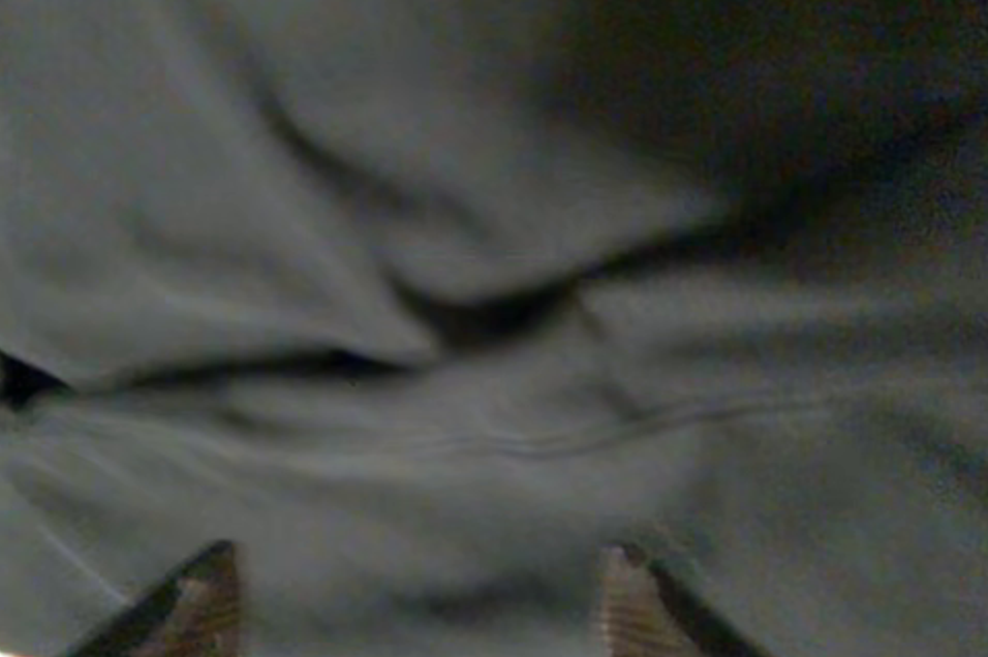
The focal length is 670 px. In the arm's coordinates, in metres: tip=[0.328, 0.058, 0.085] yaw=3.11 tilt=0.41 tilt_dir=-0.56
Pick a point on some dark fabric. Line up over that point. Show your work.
Dark fabric: at (426, 284)
Going straight down, the gripper lands at: (548, 407)
Gap right in the picture ≈ -0.032 m
Gap up in the picture ≈ 0.033 m
Picture right, in the arm's axes = (cos(yaw), sin(yaw)) = (cos(3.11), sin(3.11)) = (-1.000, 0.032)
Picture up, in the arm's axes = (-sin(yaw), cos(yaw)) = (-0.032, -1.000)
Move = gap right · picture right + gap up · picture up = -0.032 · (-1.000, 0.032) + 0.033 · (-0.032, -1.000) = (0.031, -0.034) m
New position = tip + move = (0.328, 0.058) + (0.031, -0.034) = (0.359, 0.024) m
Length of the move = √(0.031² + (-0.034)²) = 0.046 m
Already lined up (within 0.02 m)? 0.046 ≥ 0.02, so no
